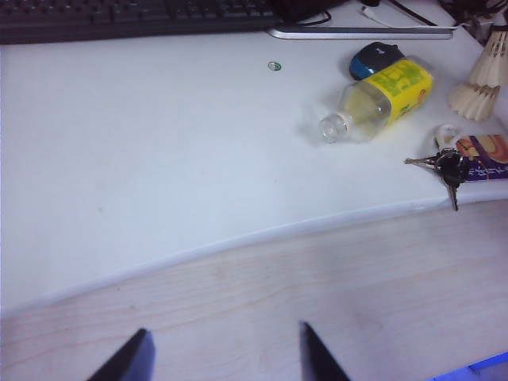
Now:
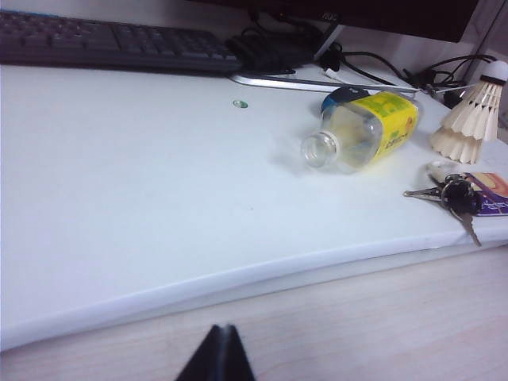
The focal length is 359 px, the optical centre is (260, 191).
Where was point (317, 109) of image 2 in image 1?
[346, 67]
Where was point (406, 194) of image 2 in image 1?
[407, 161]
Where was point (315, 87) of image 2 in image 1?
[348, 36]
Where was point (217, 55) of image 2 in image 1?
[254, 13]
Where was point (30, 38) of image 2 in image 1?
[96, 14]
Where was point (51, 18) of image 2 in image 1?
out of view
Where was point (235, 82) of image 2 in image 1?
[273, 37]
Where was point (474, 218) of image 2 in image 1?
[460, 184]
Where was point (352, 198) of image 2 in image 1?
[359, 167]
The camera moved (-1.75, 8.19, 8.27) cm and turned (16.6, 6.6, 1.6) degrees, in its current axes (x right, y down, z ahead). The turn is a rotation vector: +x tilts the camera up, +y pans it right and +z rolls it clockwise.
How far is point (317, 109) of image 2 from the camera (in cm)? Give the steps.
In image 1: (346, 67)
Lens distortion: small
With the camera's turn undone = (346, 67) rotated by (-16.6, -6.6, -1.6) degrees = (298, 175)
Disparity in y = 175 - 109 = 66 px
Pixels from centre = 175 - 191 = -16 px
Depth = (focal length * move down - pixels from centre * move ahead) / disparity = (359 * 8.19 - (-16) * 8.27) / 66 = (2940.21 - (-132.32)) / 66 = 3072.53 / 66 = 46.6 cm
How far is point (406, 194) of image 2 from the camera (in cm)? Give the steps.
In image 1: (407, 161)
Lens distortion: small
With the camera's turn undone = (407, 161) rotated by (-16.6, -6.6, -1.6) degrees = (363, 262)
Disparity in y = 262 - 194 = 68 px
Pixels from centre = 262 - 191 = 71 px
Depth = (focal length * move down - pixels from centre * move ahead) / disparity = (359 * 8.19 - 71 * 8.27) / 68 = (2940.21 - 587.17) / 68 = 2353.04 / 68 = 34.6 cm
